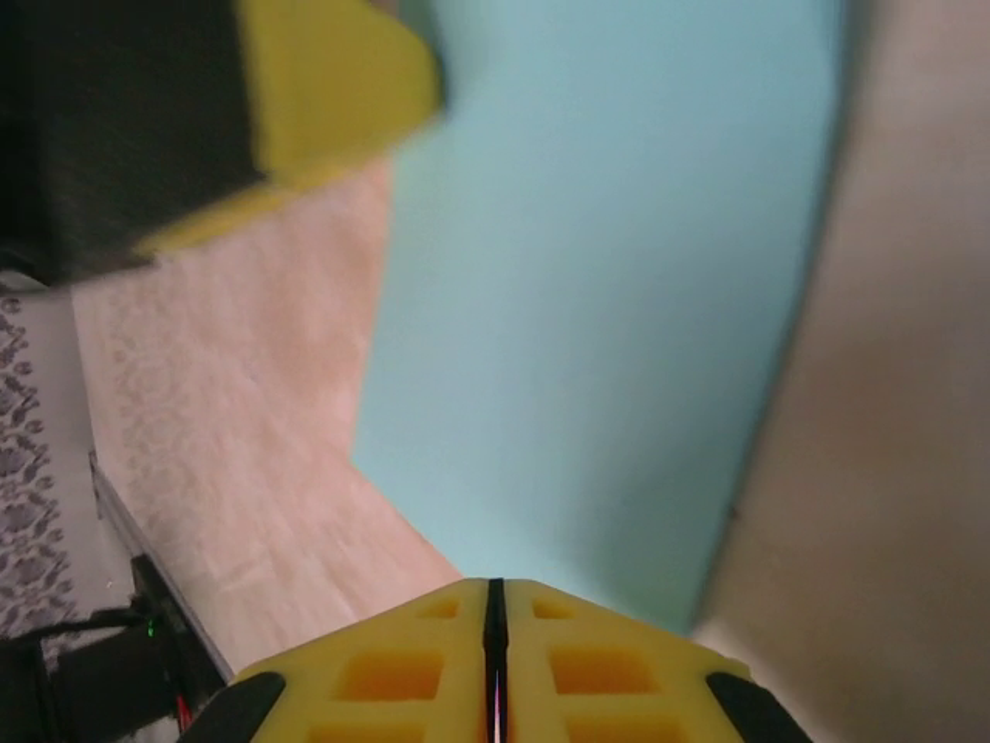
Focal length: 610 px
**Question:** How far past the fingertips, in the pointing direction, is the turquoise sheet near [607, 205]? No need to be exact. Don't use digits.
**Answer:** Three centimetres

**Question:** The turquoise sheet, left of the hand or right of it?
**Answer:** Right

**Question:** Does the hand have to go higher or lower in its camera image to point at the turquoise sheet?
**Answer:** Up

